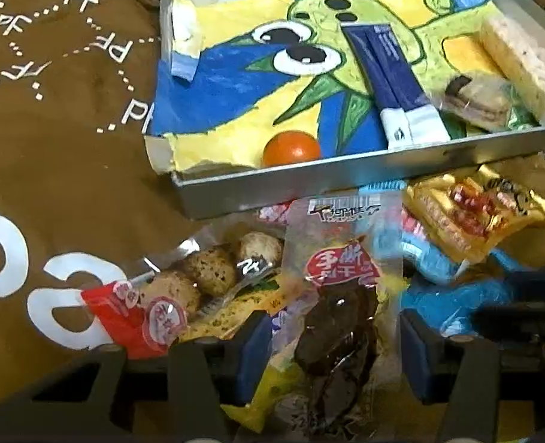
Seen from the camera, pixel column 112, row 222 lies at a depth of 22 cm.
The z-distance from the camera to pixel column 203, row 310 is 19 cm.
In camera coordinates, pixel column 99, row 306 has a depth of 19 cm.
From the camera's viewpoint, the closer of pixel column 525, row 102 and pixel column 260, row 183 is pixel column 260, row 183.
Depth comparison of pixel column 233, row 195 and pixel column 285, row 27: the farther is pixel column 285, row 27.
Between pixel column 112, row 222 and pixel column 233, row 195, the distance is 7 cm.
